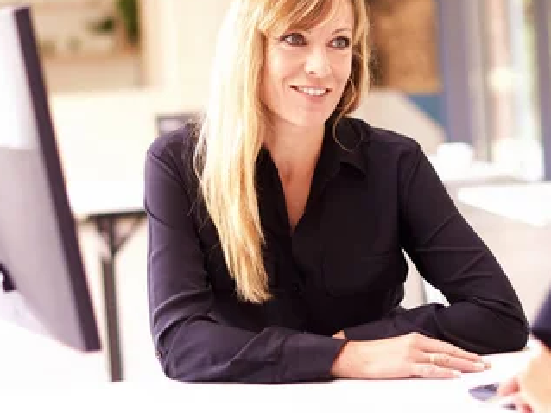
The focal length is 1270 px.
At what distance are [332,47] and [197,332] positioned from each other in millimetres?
606

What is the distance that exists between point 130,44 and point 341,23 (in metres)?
11.0

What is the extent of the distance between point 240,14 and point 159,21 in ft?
30.2

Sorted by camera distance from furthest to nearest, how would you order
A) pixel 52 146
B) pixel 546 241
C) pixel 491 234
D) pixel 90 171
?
pixel 90 171 → pixel 546 241 → pixel 491 234 → pixel 52 146

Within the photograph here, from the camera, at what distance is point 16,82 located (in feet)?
4.18

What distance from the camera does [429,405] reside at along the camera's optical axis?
1.66m

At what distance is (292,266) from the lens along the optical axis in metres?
2.19

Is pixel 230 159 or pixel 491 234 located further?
pixel 491 234

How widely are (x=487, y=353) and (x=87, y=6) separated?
11441 millimetres

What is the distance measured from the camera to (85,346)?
1.28 meters

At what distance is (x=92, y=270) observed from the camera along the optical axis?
7.75 m

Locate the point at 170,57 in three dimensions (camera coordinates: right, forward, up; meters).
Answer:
(-0.81, 9.79, 1.14)

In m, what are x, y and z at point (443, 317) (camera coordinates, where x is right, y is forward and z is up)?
(0.27, 2.02, -0.18)

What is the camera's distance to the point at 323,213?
220cm

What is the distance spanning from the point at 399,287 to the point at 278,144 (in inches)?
13.3

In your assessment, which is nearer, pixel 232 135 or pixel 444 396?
pixel 444 396

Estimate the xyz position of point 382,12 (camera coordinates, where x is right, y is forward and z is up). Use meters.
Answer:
(1.02, 12.09, 1.85)

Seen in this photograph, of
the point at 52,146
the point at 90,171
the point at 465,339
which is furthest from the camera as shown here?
the point at 90,171

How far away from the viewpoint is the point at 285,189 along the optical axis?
2.26 meters

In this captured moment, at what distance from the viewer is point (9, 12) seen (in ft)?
4.09

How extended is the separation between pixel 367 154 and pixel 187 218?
0.36 m

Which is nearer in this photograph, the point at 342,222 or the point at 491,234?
the point at 342,222

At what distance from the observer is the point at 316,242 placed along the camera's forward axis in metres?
2.18
